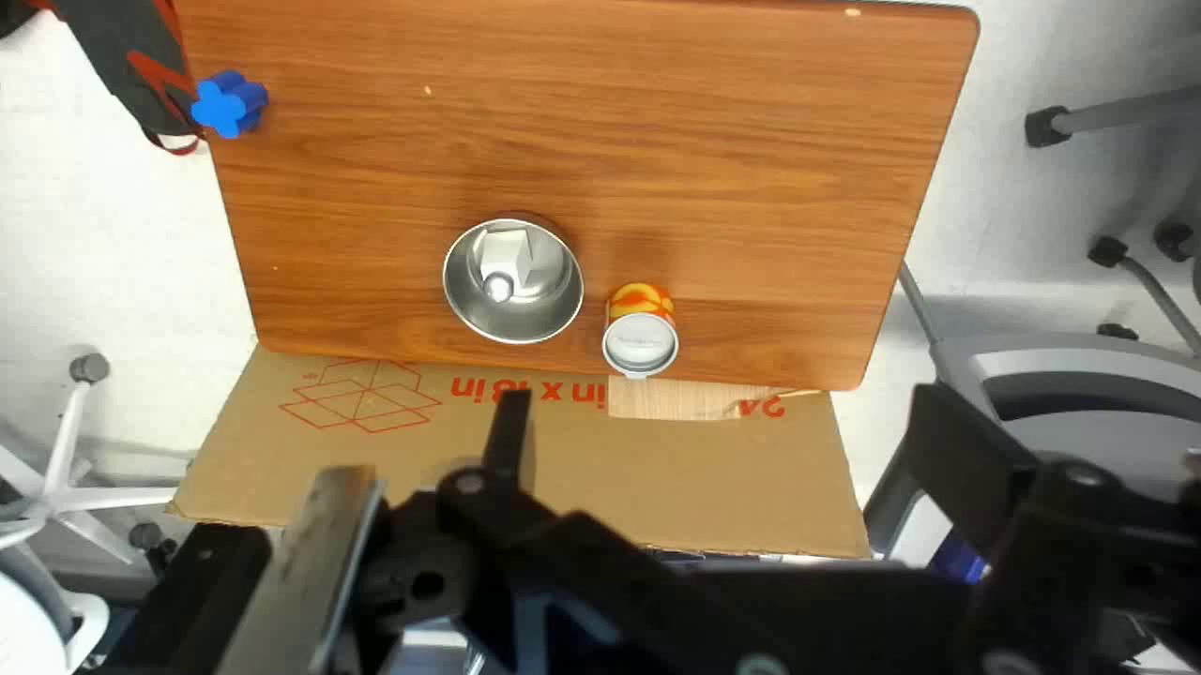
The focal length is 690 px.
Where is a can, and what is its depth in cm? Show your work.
Position in the image: (640, 345)
Opposite edges: (640, 282), (640, 378)
Apparent size = 378 - 282 = 96 px
Real size ≈ 8.6 cm
Distance from the camera = focal length * real size / apparent size = 690 * 8.6 / 96 = 61.8 cm
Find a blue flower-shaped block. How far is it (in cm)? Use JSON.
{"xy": [231, 99], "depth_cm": 51.0}
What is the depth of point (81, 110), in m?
1.245
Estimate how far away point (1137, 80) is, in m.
1.150
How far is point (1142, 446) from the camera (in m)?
0.887
